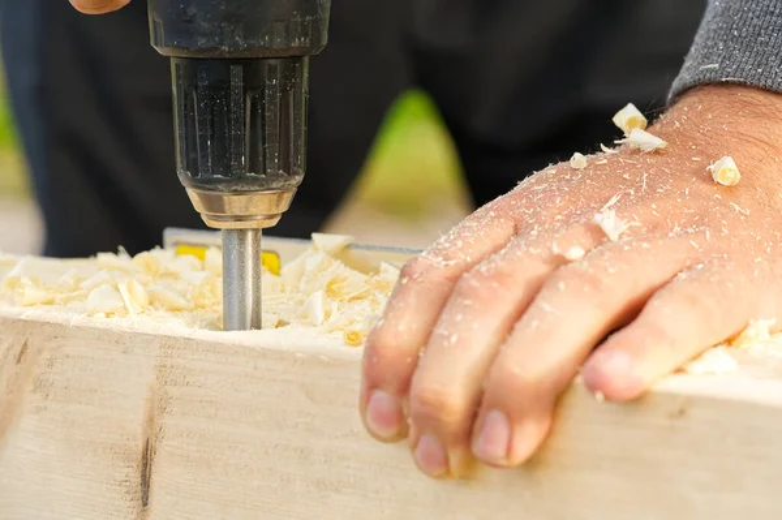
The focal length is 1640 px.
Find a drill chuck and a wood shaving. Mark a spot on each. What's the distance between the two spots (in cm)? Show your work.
Drill chuck: at (240, 137), depth ~ 46.3 cm
Wood shaving: at (712, 362), depth ~ 43.0 cm
Gap across the image ~ 14.1 cm
Depth gap = 46.3 - 43.0 = 3.3 cm
Distance = sqrt(gap across the image**2 + depth gap**2) = sqrt(14.1**2 + 3.3**2) = 14.5 cm
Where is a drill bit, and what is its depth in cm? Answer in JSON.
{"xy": [241, 279], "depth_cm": 49.8}
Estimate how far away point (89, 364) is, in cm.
48.8
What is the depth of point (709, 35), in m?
0.576
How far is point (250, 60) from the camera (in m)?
0.458
